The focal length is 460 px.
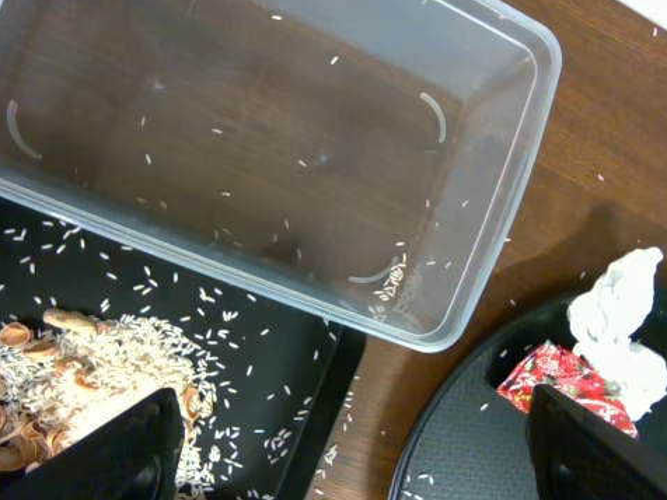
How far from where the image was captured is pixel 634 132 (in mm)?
352

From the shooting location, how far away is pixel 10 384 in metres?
0.303

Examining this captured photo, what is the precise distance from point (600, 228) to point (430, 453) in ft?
0.717

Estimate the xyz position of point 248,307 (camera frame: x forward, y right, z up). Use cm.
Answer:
(31.6, -5.8, -3.9)

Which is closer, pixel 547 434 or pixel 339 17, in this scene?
pixel 547 434

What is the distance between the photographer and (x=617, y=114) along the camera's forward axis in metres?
0.350

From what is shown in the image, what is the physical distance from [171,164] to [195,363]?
135 millimetres

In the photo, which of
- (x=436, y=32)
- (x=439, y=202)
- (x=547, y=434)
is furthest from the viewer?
(x=439, y=202)

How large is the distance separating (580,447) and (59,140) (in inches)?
13.13

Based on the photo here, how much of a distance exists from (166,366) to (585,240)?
32.3 centimetres

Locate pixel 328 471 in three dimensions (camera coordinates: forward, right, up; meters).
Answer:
(0.326, -0.003, -0.159)

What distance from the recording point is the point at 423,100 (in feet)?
1.086

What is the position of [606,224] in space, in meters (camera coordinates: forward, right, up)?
(0.349, 0.218, 0.020)

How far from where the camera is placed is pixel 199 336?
0.312m

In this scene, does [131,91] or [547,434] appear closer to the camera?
[547,434]

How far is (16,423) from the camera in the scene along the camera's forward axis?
298 mm

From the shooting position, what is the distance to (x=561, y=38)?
0.344 metres

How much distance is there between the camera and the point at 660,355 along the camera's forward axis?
1.149 feet

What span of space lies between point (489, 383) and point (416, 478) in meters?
0.088

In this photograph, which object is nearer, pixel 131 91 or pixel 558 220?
pixel 131 91

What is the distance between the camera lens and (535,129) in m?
0.232

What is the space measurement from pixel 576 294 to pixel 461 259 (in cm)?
12.6

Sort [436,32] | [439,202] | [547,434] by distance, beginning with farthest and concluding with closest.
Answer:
[439,202]
[436,32]
[547,434]
